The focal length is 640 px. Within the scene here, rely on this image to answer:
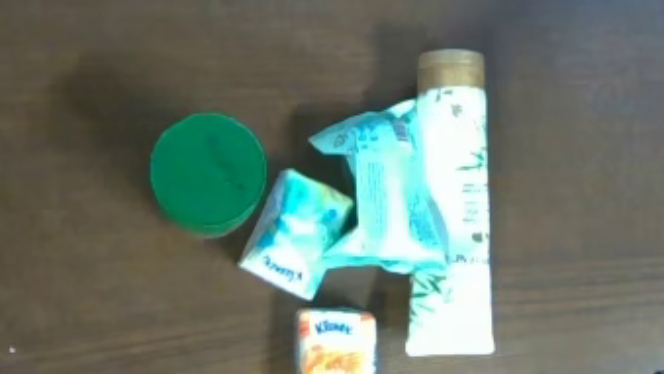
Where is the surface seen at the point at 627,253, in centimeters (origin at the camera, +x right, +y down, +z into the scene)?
(23.3, 5.3, 49.9)

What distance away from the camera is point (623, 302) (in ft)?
1.615

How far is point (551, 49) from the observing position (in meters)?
0.515

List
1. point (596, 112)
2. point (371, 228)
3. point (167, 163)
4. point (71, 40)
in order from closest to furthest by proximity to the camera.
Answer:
1. point (167, 163)
2. point (371, 228)
3. point (71, 40)
4. point (596, 112)

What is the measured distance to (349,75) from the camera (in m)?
0.477

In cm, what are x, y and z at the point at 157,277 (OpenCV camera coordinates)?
(-11.7, 6.1, 42.7)

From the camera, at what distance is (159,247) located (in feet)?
1.412

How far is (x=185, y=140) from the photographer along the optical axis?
361 millimetres

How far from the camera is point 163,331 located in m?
0.422

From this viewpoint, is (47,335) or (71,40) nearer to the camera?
(47,335)

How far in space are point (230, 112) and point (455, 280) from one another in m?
0.196

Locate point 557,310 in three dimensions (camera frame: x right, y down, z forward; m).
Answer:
(0.170, 0.093, 0.480)

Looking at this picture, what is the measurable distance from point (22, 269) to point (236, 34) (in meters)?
0.217

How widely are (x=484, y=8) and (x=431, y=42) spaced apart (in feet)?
0.183

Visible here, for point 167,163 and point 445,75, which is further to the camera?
point 445,75

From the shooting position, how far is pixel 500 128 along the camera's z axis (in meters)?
0.495

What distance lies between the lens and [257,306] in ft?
1.434

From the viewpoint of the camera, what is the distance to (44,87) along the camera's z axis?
1.417ft

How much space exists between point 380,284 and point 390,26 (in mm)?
197

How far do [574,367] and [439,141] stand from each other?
20.3cm

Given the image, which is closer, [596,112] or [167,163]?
[167,163]

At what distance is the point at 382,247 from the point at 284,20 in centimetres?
18.8

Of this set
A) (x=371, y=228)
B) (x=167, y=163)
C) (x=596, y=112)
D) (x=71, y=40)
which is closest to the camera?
(x=167, y=163)
